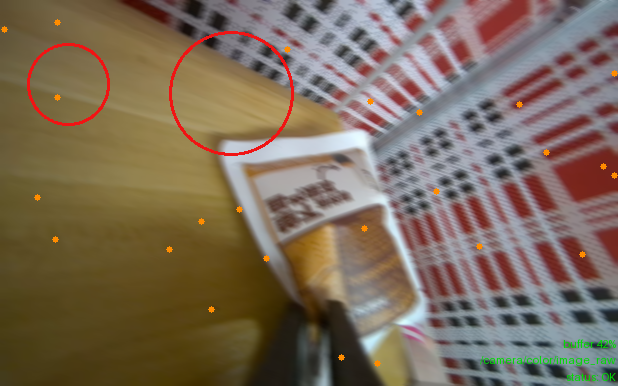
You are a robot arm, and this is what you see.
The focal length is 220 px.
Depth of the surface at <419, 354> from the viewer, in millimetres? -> 277 mm
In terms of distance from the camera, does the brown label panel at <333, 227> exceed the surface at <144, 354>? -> yes
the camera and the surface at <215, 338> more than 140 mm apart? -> no
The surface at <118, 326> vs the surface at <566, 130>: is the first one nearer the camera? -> yes
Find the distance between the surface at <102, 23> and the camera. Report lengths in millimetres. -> 93 mm
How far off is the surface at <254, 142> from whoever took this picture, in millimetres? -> 116 mm
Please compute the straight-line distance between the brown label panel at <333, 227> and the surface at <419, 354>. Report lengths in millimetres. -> 283 mm
